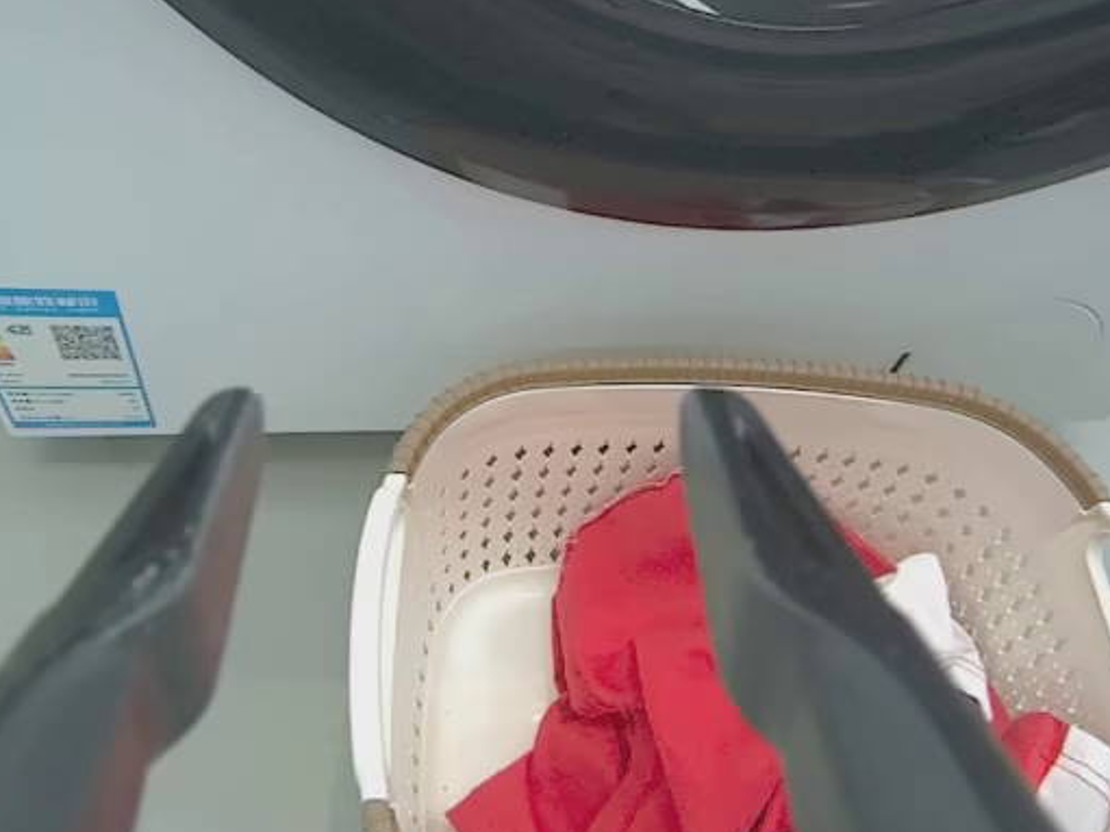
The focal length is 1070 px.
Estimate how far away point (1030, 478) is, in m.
0.445
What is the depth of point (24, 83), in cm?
35.6
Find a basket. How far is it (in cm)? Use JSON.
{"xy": [941, 474], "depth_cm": 46.5}
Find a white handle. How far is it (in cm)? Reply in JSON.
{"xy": [370, 615], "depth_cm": 37.6}
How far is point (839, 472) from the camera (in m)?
0.470
